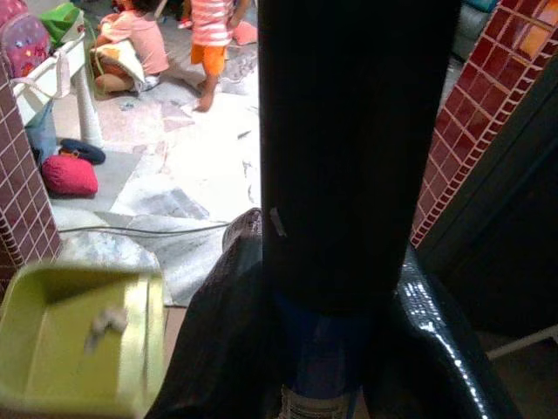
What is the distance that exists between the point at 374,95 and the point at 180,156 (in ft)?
4.462

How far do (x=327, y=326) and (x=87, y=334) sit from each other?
0.782m

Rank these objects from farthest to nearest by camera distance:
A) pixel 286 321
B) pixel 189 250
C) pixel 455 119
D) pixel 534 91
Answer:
1. pixel 189 250
2. pixel 455 119
3. pixel 534 91
4. pixel 286 321

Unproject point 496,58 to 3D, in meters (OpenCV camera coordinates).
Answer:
(0.371, -0.256, 0.615)

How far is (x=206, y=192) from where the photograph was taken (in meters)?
1.229

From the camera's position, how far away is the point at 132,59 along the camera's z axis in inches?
58.94

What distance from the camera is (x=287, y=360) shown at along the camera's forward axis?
67 millimetres

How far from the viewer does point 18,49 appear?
2.589ft

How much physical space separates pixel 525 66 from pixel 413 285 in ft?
2.133

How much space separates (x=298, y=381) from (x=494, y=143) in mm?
690

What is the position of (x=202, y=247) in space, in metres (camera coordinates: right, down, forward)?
(-0.235, 0.123, 1.056)

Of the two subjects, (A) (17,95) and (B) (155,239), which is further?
(B) (155,239)

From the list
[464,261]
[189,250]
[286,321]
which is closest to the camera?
[286,321]

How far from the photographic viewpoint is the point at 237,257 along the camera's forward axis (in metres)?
0.068

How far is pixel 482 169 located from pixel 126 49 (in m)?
1.424

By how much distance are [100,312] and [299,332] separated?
0.771 meters

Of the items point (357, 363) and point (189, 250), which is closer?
point (357, 363)

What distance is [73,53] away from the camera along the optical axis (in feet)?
3.304

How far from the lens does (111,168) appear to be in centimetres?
121.9

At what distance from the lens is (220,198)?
1.221 meters

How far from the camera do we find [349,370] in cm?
6.8

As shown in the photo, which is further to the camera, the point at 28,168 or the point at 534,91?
the point at 28,168

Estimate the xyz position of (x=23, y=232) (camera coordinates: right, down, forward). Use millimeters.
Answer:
(-565, 58, 771)
